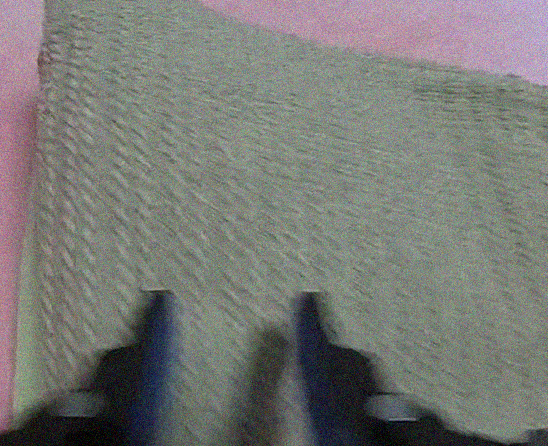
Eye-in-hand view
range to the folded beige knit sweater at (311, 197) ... 0.17 m
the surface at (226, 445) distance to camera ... 0.12 m
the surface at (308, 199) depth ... 0.17 m
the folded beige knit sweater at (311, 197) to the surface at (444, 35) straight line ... 0.30 m
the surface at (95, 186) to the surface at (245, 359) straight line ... 0.06 m
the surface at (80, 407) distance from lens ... 0.07 m
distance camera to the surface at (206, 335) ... 0.13 m
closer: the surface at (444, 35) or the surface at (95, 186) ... the surface at (95, 186)
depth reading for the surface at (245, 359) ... 0.13 m
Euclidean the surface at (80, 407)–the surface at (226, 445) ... 0.05 m
